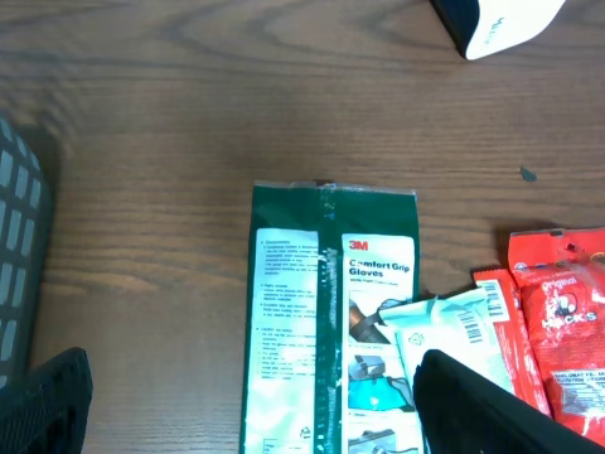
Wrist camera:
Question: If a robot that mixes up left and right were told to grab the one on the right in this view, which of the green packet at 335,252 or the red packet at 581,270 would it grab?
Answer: the green packet

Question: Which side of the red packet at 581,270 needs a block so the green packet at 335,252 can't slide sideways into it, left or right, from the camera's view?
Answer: left

